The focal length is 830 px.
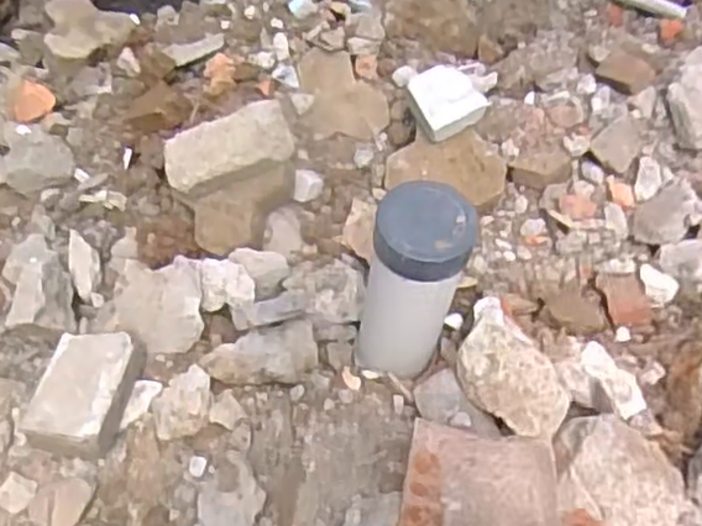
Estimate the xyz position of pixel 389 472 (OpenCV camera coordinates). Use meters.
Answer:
(0.051, 0.279, 1.104)

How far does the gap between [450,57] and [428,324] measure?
650mm

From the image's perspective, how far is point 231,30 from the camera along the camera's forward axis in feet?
5.03

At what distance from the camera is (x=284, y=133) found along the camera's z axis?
1.30 m

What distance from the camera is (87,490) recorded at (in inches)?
41.42

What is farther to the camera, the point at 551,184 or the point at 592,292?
the point at 551,184

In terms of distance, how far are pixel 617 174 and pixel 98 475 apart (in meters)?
0.96

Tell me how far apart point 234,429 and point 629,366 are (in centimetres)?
55.1

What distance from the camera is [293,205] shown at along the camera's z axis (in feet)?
4.51

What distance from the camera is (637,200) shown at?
54.99 inches

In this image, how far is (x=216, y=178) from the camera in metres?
1.31

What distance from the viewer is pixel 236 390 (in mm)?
1171

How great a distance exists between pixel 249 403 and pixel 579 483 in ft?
1.46

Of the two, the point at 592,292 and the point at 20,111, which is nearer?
the point at 592,292

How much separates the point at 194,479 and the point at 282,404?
0.525 ft

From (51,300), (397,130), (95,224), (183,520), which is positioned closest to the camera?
(183,520)

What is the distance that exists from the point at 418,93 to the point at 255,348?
508mm

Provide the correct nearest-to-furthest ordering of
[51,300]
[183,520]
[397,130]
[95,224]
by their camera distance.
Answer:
1. [183,520]
2. [51,300]
3. [95,224]
4. [397,130]

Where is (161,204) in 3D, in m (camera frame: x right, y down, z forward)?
(-0.325, -0.100, 1.401)

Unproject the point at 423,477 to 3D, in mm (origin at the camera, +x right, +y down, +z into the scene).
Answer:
(87, 258, 1001)

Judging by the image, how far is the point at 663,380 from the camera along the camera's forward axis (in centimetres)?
113.4

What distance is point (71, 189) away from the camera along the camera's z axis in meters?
1.40

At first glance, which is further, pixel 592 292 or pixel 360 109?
pixel 360 109
